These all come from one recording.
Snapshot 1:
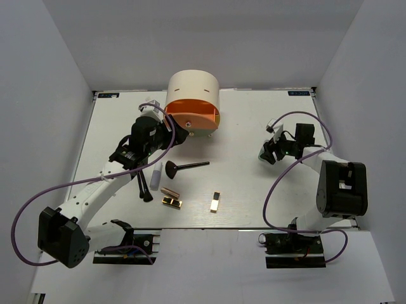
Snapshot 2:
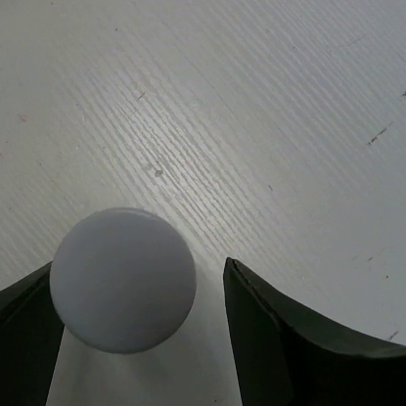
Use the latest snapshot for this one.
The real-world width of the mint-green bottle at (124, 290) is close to 3 centimeters.
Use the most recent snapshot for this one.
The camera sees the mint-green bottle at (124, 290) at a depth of 8 centimeters.
